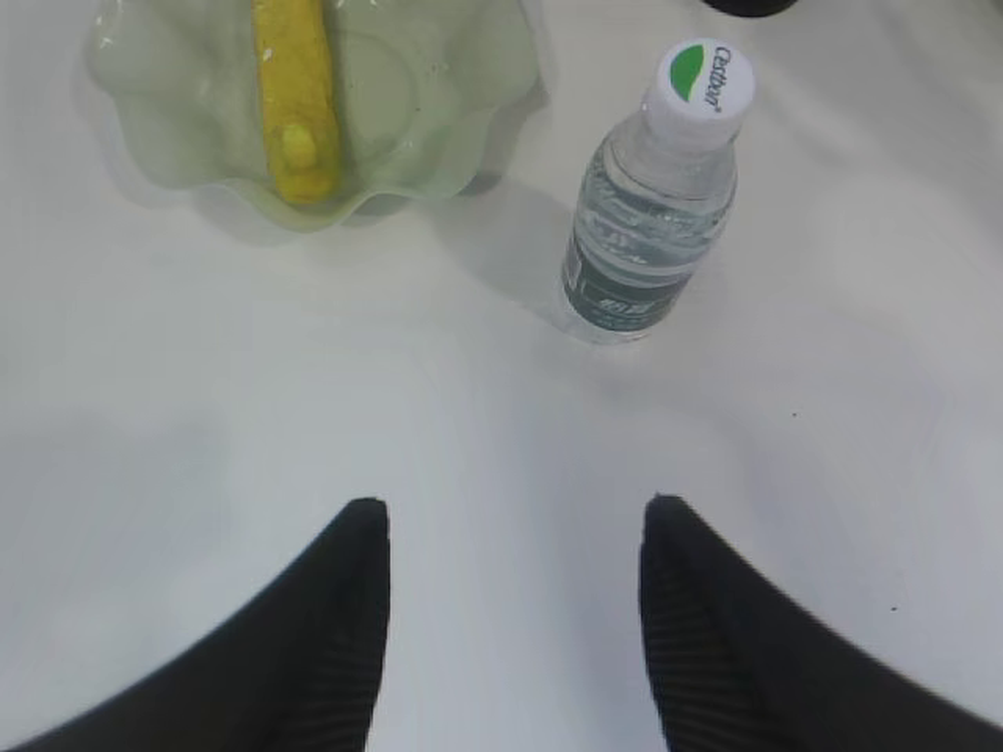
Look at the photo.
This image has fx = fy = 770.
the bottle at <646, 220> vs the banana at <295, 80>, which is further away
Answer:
In this photo, of the bottle at <646, 220> and the banana at <295, 80>, the more distant one is the banana.
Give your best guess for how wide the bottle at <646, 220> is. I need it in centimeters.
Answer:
The bottle at <646, 220> measures 5.6 cm across.
